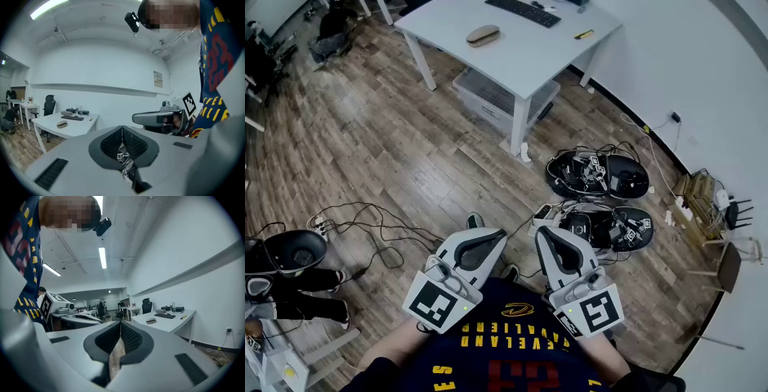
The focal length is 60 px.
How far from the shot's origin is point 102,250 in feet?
5.443

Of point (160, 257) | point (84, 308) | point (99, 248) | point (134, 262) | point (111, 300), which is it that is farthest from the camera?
point (111, 300)

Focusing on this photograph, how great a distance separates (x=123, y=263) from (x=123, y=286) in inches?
60.76

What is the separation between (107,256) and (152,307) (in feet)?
9.396

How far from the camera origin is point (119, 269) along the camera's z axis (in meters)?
3.704

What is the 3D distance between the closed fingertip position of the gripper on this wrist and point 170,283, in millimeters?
1655

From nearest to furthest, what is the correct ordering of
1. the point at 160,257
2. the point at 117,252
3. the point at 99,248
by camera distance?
1. the point at 160,257
2. the point at 99,248
3. the point at 117,252

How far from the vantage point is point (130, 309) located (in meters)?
3.005

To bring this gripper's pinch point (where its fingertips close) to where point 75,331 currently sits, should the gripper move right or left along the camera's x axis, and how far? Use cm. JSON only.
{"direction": "left", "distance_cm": 4.9}

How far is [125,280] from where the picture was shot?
4.118m

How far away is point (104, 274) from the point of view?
3799mm

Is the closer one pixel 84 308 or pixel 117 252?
pixel 117 252

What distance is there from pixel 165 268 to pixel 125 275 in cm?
320.2

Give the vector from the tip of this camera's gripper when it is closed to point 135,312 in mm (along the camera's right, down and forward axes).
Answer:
(475, 675, 1835)

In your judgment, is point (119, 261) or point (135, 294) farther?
point (135, 294)

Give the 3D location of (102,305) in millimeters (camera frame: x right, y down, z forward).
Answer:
(-1447, 1018, 4203)

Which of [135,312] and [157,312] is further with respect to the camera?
[135,312]

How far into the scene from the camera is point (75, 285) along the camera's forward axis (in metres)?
3.248

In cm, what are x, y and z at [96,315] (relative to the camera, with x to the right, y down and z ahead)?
(-191.5, 174.8, 402.9)

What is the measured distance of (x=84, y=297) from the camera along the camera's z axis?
4311mm

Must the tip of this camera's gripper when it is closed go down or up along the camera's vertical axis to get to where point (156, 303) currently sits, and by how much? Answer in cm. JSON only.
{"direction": "down", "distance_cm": 33.7}

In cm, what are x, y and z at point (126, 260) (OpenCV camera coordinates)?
(20.4, -156.5, 261.7)

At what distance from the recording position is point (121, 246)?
1.901 meters

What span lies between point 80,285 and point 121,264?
9.714ft

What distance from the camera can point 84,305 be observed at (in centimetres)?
418.9

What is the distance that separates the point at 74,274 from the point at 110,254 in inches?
118.47

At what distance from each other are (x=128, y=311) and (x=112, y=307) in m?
1.836
